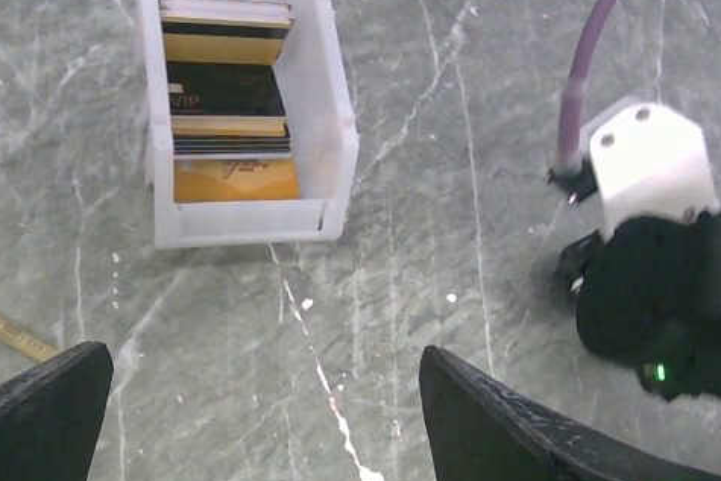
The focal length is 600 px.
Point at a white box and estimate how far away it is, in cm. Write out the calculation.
Position in the image: (310, 75)
Endpoints: (148, 91), (345, 82)
Size in the image = √((345 - 148)² + (91 - 82)²) = 197 px
Actual size ≈ 12.0 cm
Depth = focal length × actual size / size in the image = 600 × 12.0 / 197 = 36.5 cm
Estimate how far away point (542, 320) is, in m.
0.455
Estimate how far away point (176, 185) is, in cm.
39.0
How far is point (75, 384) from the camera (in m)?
0.128
